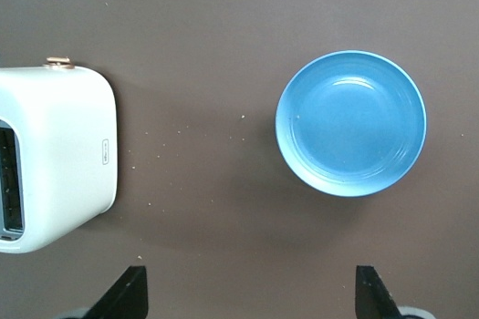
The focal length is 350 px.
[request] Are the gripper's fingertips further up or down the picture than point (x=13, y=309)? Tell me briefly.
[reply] In the picture, the gripper's fingertips appear further up.
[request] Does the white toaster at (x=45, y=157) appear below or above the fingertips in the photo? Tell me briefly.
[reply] The white toaster at (x=45, y=157) appears above the fingertips in the photo.
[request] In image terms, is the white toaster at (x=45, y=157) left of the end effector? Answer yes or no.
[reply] yes
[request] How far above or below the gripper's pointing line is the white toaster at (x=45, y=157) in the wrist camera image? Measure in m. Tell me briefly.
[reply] Approximately 0.021 meters up.
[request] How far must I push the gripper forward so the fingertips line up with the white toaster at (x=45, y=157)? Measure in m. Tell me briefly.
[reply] Still 0.243 meters.
